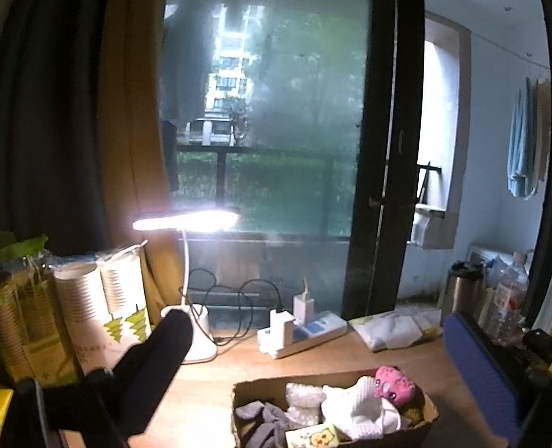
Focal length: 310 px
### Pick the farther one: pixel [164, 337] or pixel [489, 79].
pixel [489, 79]

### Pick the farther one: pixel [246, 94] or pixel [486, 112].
pixel [486, 112]

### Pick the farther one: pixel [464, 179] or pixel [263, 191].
pixel [464, 179]

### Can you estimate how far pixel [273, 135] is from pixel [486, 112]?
234cm

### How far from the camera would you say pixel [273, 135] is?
67cm

